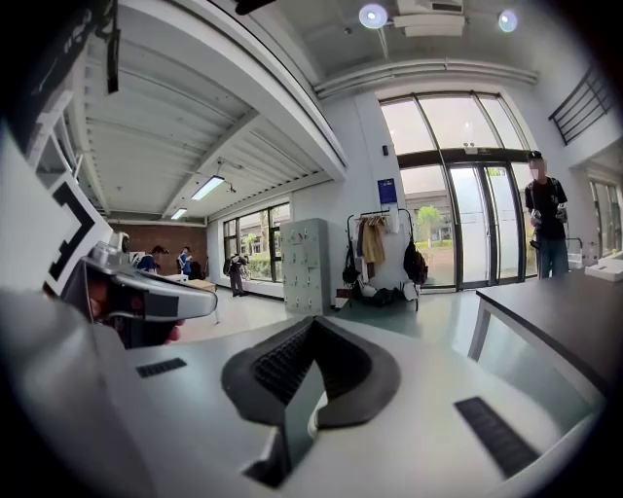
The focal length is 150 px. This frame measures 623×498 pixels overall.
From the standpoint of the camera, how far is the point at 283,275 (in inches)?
112.94

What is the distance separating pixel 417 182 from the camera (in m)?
2.252

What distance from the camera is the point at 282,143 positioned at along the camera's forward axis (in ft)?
6.237

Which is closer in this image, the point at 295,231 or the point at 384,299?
the point at 384,299

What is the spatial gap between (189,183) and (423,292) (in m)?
4.724

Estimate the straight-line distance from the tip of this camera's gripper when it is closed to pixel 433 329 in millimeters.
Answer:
1948

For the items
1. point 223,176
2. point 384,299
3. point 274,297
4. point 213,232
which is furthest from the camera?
point 213,232

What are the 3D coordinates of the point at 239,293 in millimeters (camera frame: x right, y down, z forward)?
(-2140, 1400, 3868)

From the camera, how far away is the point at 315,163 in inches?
99.66

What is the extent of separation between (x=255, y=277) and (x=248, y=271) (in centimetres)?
32.3

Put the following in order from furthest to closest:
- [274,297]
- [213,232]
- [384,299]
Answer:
[213,232] → [274,297] → [384,299]

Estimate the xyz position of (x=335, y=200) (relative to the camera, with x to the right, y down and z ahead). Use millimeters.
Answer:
(413, -855, 2757)

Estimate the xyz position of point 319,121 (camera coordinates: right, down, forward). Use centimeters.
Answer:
(7.4, -159.3, 155.4)

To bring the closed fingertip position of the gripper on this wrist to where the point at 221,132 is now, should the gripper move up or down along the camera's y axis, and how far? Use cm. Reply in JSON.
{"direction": "up", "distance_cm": 149.5}

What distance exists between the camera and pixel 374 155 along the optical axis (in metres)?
2.360

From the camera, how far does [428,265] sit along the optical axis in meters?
2.255

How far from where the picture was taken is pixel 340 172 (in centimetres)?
242.7

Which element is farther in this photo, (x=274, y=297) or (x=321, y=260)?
(x=274, y=297)

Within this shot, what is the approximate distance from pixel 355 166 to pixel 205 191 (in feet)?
9.307

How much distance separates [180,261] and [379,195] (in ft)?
19.031

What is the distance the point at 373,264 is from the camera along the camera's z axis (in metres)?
2.285

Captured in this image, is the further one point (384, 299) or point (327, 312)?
point (327, 312)

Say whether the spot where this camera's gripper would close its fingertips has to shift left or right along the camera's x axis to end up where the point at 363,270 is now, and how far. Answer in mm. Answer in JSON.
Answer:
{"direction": "right", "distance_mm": 787}

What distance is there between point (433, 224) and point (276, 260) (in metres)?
3.634

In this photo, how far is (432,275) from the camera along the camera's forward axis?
222.6 cm

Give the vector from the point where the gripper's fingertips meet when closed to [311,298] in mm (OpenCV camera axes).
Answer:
(-47, 918, 2475)

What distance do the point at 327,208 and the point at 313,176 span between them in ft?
2.419
